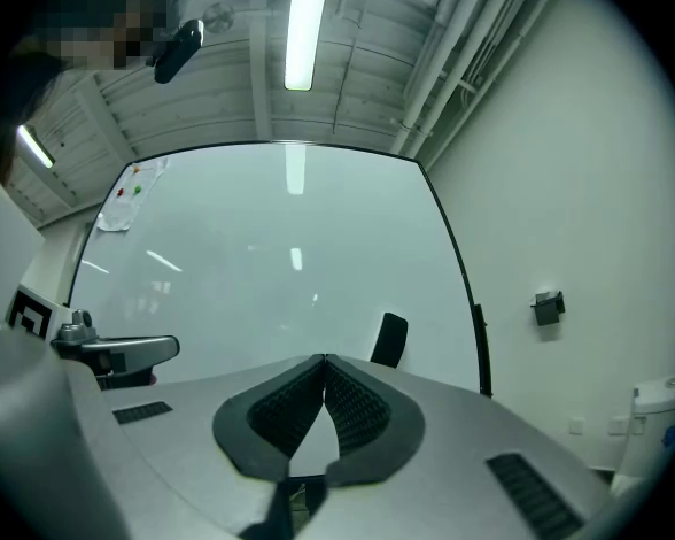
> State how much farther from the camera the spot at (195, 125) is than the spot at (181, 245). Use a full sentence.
The distance from the camera to the spot at (195, 125) minus the distance to the spot at (181, 245) comes out to 76.2 centimetres.
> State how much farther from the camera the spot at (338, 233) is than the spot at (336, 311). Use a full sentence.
The distance from the camera to the spot at (338, 233) minus the distance to the spot at (336, 311) comes out to 6.3 centimetres.
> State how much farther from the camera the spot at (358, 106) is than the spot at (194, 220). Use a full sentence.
The distance from the camera to the spot at (358, 106) minus the distance to the spot at (194, 220) comes out to 90.6 centimetres.
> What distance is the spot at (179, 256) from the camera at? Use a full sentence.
The spot at (179, 256) sits 29.9 centimetres from the camera.
